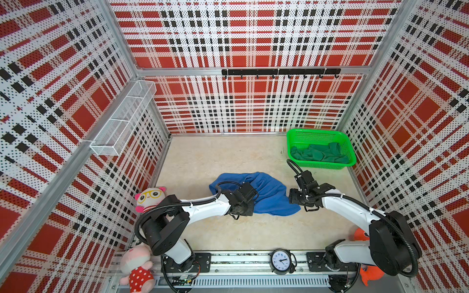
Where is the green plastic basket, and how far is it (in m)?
(325, 149), 1.120 m
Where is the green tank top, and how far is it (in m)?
(331, 152), 1.109 m
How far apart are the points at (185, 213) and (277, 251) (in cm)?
47.6
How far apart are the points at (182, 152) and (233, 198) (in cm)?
62.8
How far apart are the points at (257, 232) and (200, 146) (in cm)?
65.3
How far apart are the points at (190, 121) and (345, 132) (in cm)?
103.7
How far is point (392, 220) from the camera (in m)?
0.462
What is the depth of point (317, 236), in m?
0.817
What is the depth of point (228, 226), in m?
0.855
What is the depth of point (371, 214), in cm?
47.4
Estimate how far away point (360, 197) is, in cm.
96.5
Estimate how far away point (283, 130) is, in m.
1.276
